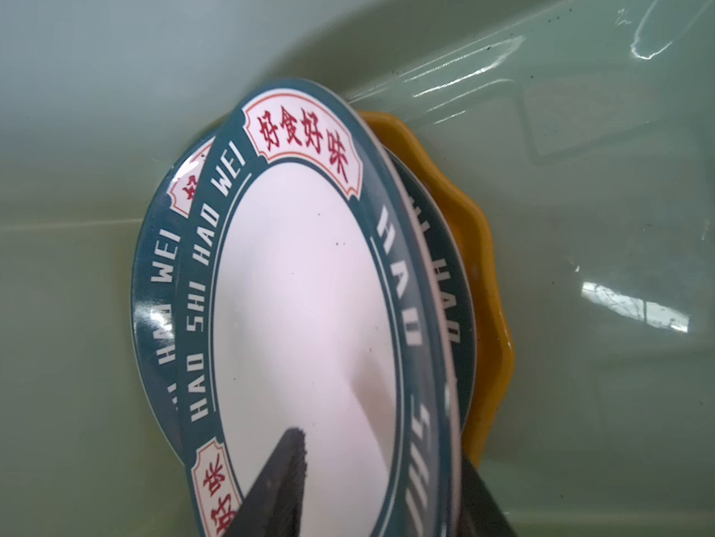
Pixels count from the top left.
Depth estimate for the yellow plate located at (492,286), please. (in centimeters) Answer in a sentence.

Measured from the camera, the yellow plate located at (492,286) is 14.5 cm away.

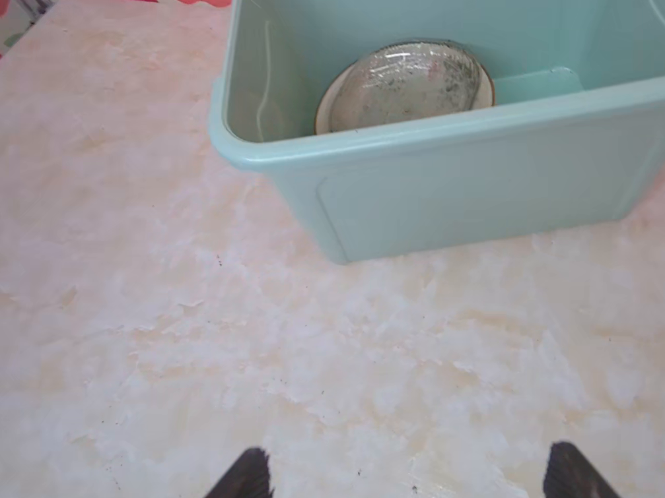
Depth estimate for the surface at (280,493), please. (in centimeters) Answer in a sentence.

Measured from the camera, the surface at (280,493) is 37.2 cm away.

